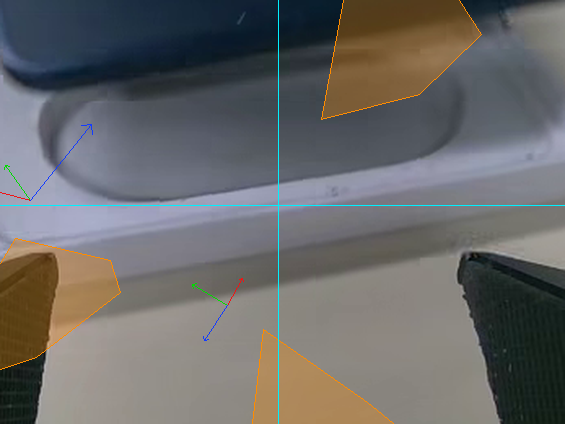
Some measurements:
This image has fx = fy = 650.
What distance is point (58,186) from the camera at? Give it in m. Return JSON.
{"answer_m": 0.186}
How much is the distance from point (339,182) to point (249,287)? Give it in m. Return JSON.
{"answer_m": 0.042}
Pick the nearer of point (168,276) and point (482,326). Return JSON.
{"answer": "point (482,326)"}
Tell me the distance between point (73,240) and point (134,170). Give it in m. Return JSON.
{"answer_m": 0.035}
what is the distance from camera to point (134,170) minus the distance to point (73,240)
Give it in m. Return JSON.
{"answer_m": 0.026}
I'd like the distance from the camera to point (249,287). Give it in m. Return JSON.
{"answer_m": 0.174}
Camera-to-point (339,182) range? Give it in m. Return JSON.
{"answer_m": 0.191}
